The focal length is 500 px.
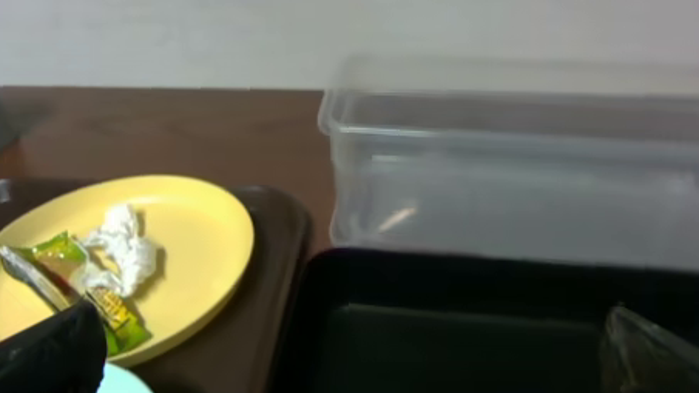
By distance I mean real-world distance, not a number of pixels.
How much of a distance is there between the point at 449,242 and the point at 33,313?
0.274 metres

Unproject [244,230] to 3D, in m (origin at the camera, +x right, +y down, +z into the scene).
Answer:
(-0.075, 0.024, 0.361)

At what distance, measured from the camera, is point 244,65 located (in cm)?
60.6

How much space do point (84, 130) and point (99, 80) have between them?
130 mm

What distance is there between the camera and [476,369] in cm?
28.5

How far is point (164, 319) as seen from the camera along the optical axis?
311 mm

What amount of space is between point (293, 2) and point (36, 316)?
0.408 meters

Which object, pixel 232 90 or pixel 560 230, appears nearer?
pixel 560 230

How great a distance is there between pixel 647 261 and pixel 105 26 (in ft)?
1.998

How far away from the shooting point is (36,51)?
612 mm

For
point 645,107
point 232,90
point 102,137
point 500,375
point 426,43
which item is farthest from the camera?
point 232,90

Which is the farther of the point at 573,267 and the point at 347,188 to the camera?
the point at 347,188

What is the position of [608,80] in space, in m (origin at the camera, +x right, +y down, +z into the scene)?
(0.307, -0.138, 0.588)

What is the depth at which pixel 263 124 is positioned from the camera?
541 millimetres

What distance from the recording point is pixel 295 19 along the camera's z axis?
570 mm

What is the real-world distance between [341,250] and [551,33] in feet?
1.339

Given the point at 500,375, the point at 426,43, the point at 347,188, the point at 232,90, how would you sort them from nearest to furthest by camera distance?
the point at 500,375 → the point at 347,188 → the point at 426,43 → the point at 232,90

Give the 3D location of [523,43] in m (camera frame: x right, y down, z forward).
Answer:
(0.201, -0.176, 0.569)

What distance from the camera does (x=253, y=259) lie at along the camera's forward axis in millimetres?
360

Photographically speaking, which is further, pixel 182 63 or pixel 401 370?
pixel 182 63

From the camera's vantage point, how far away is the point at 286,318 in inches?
11.85

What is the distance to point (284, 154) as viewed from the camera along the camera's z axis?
0.484 metres

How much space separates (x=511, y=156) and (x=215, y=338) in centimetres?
21.5
